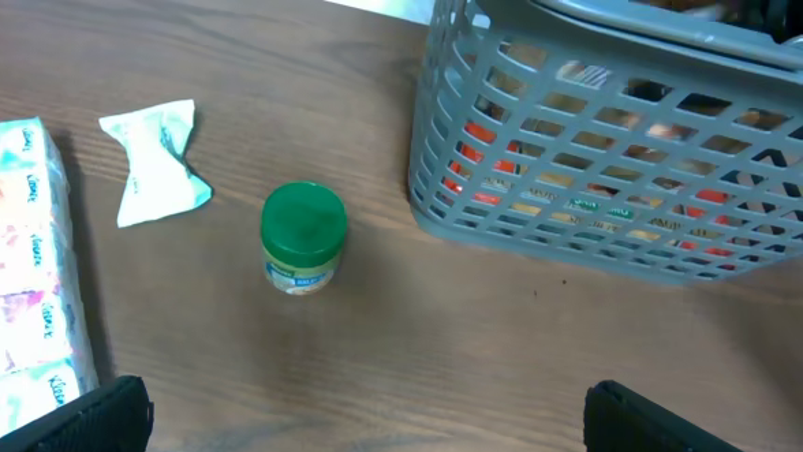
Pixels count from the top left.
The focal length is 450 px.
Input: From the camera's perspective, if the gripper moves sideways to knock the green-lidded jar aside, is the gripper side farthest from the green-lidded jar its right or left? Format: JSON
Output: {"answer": "right"}
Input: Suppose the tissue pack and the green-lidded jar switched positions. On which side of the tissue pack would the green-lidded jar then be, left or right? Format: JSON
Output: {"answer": "left"}
